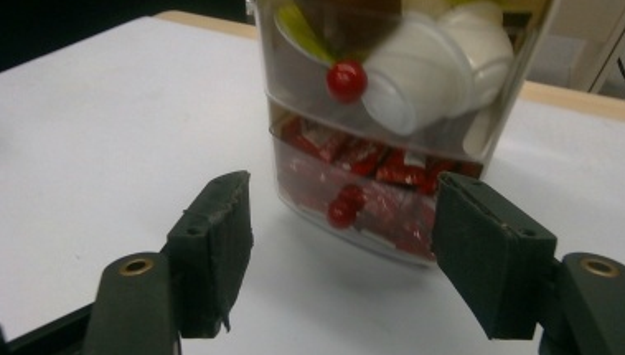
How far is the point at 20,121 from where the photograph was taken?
0.38 m

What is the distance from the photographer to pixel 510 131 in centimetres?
34.9

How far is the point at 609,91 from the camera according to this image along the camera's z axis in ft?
5.27

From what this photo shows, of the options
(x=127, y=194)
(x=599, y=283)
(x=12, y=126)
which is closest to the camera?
(x=599, y=283)

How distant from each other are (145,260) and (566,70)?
204.9 centimetres

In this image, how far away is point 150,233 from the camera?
0.869 feet

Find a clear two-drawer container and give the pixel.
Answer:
(390, 123)

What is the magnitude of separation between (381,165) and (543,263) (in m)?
0.12

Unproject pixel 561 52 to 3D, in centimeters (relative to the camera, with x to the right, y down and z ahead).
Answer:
(111.0, -55.9, 158.6)

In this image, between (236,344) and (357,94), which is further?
(236,344)

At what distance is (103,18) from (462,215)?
43.26 inches

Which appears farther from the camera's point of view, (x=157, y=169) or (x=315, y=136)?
(x=157, y=169)

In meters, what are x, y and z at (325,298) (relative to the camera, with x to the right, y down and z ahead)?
(0.008, 0.075, 0.226)

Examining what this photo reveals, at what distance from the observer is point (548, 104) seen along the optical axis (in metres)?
0.38

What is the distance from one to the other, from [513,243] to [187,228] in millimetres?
64

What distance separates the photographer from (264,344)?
0.21 m

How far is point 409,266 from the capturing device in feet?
0.79

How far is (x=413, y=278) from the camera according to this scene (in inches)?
9.23
